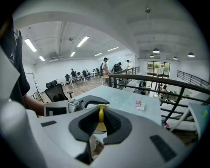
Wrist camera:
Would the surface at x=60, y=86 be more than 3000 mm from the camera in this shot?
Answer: nope
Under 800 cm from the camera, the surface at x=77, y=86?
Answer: yep
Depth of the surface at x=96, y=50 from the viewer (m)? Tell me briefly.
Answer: The distance from the camera to the surface at x=96, y=50 is 5.348 m.
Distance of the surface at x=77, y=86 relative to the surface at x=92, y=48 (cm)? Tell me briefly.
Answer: The surface at x=77, y=86 lies at a distance from the surface at x=92, y=48 of about 418.1 cm.
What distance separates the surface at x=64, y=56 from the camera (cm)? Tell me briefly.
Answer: Looking through the camera, the surface at x=64, y=56 is about 392.4 cm away.
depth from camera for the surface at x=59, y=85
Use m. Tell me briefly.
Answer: Relative to the camera, the surface at x=59, y=85 sits at a depth of 1.207 m.
